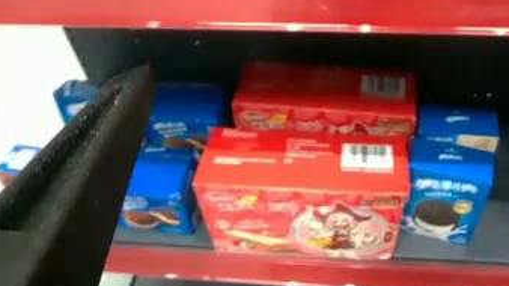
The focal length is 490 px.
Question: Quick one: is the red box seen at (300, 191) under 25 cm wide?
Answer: Yes.

